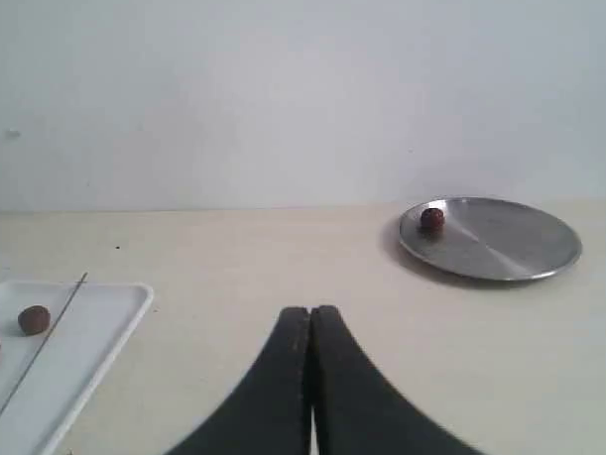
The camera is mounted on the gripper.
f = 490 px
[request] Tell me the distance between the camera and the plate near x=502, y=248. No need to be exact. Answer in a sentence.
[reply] Along the camera's viewing axis, the plate near x=502, y=248 is 562 mm out.
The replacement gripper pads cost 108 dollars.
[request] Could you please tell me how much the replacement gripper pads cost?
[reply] 108 dollars
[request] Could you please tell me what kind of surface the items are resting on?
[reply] A pale, light-coloured tabletop
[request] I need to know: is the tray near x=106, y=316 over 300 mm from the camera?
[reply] yes
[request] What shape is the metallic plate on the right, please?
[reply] Round
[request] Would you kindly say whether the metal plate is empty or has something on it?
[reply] The metal plate has one small dark reddish item on it.
